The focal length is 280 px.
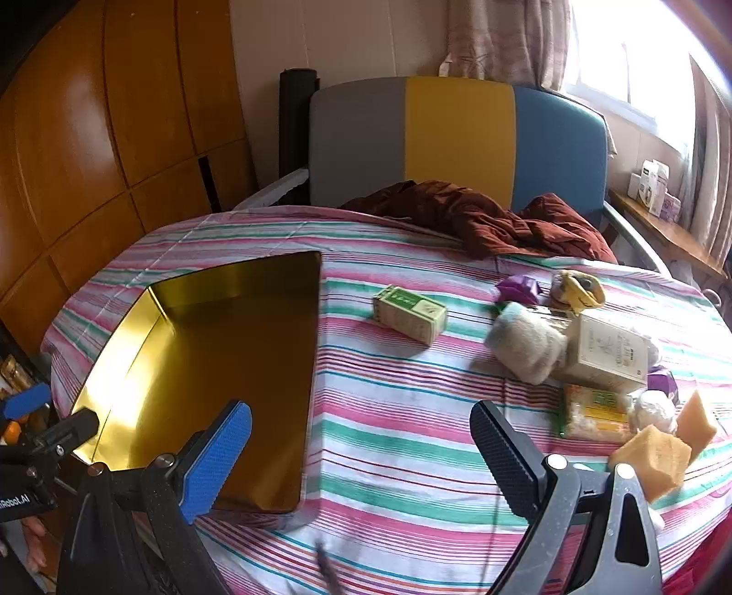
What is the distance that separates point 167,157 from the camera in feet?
2.60

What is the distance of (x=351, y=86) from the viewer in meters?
0.78

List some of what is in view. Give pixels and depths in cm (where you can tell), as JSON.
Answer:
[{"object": "dark red cloth", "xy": [486, 219], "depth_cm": 37.0}, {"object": "small green box", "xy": [409, 312], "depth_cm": 26.5}, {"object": "yellow-brown toy", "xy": [577, 286], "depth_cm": 25.4}, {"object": "yellow-green packet", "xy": [592, 412], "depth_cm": 17.4}, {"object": "grey-white plush", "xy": [526, 343], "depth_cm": 21.2}, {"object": "cream box", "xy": [603, 355]}]

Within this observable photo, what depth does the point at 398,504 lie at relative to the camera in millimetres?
164

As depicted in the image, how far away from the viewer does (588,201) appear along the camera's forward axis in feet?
2.21

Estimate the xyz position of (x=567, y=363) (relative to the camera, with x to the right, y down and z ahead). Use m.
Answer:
(0.187, 0.040, 0.202)

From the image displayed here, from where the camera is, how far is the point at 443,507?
0.16 metres

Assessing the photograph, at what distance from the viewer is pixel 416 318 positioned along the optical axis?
26.1 centimetres

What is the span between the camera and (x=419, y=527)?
0.15 m

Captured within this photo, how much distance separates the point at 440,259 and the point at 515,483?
0.35m

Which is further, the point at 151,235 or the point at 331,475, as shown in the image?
the point at 151,235

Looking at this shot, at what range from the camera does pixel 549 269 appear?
0.36 metres

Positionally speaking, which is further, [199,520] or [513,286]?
[513,286]

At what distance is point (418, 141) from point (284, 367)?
2.892 feet

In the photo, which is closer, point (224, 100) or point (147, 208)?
point (147, 208)

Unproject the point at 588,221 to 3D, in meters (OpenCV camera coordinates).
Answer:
(0.810, -0.349, 0.707)

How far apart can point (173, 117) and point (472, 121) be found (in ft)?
3.76

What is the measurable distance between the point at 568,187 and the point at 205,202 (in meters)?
1.47
